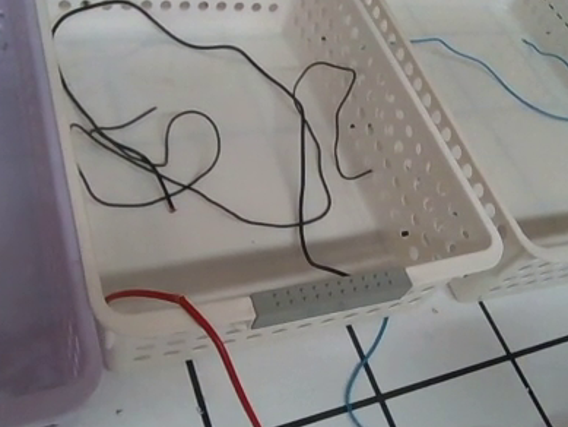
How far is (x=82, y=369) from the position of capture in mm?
213

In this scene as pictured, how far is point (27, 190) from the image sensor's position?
0.336m

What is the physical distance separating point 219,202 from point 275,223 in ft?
0.124

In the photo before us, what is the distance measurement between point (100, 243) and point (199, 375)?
0.095 m

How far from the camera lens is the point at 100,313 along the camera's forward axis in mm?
223

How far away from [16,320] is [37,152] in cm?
9.5

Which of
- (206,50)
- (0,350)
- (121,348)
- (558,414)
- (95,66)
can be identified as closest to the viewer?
(121,348)

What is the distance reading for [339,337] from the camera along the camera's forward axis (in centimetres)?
34.1

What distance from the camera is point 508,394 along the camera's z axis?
0.350 m

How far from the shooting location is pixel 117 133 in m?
0.379

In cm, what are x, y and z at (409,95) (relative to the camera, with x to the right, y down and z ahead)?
(7.6, -7.1, 35.5)

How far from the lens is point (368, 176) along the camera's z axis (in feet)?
1.327

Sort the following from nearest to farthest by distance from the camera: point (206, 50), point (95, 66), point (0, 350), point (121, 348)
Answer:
point (121, 348)
point (0, 350)
point (95, 66)
point (206, 50)

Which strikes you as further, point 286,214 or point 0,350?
point 286,214

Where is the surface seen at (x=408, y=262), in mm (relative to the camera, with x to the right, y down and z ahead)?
(79, 31, 369)

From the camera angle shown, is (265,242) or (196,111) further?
(196,111)

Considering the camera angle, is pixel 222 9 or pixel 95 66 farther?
pixel 222 9

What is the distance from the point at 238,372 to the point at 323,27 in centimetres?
26.4

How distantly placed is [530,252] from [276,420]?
0.162 meters

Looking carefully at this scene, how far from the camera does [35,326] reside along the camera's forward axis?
0.958ft

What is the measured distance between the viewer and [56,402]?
0.201 metres

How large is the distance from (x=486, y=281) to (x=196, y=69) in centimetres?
25.4

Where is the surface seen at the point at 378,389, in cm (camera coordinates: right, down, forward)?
(5.4, 10.1, 32.8)
